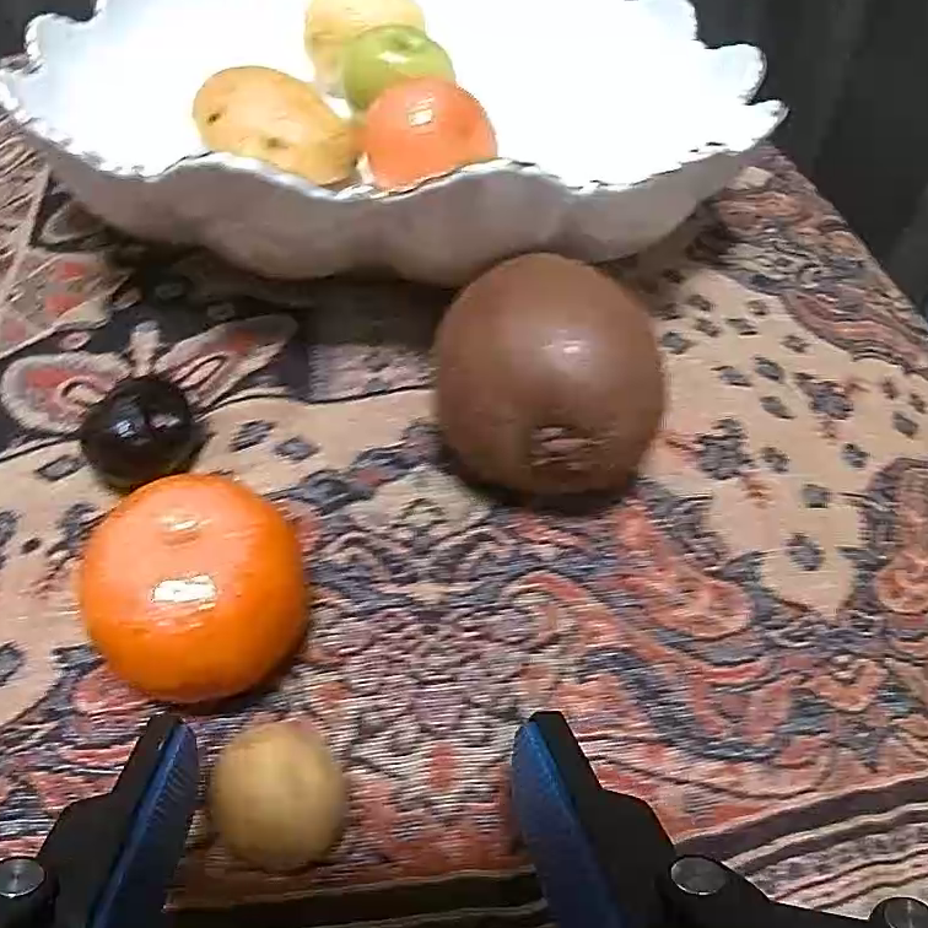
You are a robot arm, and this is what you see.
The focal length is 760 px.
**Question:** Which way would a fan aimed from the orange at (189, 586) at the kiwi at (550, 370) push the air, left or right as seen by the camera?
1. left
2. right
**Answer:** 2.

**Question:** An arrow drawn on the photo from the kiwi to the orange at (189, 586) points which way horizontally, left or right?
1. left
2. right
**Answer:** 1.

